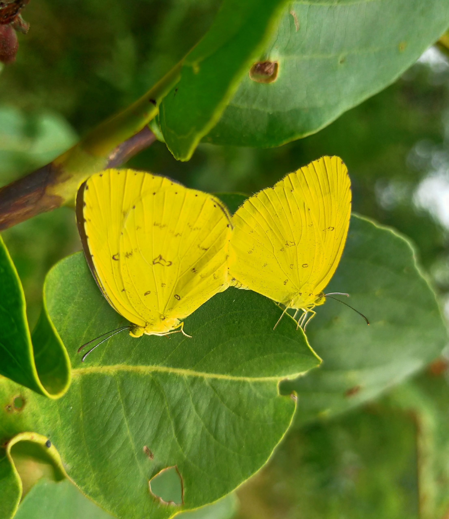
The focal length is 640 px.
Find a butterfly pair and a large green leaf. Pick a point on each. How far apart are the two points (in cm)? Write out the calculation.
Butterfly pair: at (209, 244), depth ≈ 9.7 cm
Large green leaf: at (387, 331), depth ≈ 11.6 cm
Offset across the image ≈ 3.6 cm
Depth offset = 11.6 - 9.7 = 1.9 cm
Distance = √(offset across the image² + depth offset²) = √(3.6² + 1.9²) = 4.1 cm
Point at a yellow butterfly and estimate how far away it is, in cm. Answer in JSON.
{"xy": [153, 247], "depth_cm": 9.4}
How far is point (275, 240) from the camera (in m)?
0.106
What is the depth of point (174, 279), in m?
0.098
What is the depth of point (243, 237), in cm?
10.3
